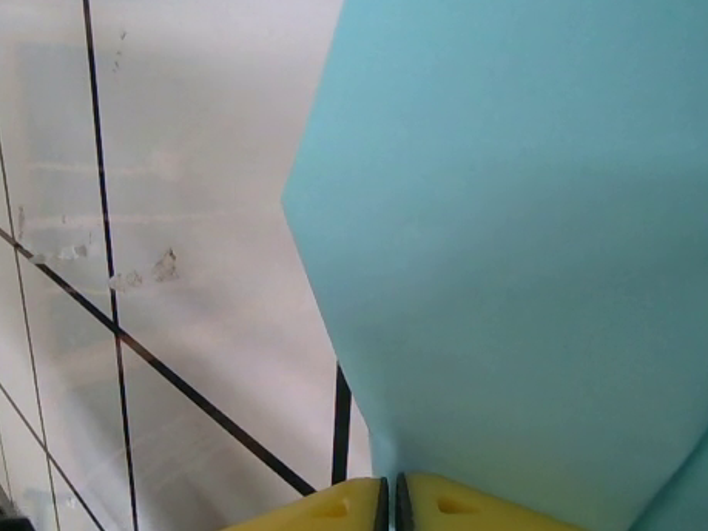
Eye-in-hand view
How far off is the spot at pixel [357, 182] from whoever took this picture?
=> 8.9 centimetres
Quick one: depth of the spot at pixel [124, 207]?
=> 16.0 centimetres
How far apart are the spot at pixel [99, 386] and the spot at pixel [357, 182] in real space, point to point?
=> 15.3 centimetres
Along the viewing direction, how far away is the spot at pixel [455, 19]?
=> 7.1 centimetres
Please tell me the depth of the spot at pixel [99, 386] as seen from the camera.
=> 20.5 centimetres
